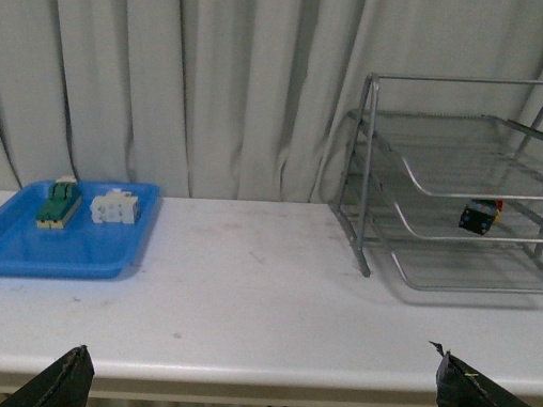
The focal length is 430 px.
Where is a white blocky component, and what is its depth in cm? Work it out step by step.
Location: (117, 206)
Edges: (91, 205), (138, 207)
Size in the image = sqrt((138 - 91)^2 + (207 - 205)^2) = 47 px
True size ≈ 8.1 cm
Depth = focal length * true size / size in the image = 430 * 8.1 / 47 = 74.1 cm
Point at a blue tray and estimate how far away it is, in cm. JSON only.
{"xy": [8, 245], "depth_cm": 67.2}
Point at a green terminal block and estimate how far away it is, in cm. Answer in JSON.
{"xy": [64, 201], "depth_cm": 74.9}
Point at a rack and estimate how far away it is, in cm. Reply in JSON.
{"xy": [414, 179], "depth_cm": 48.0}
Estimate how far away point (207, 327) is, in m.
0.511
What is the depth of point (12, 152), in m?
0.797
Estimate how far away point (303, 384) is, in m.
0.443
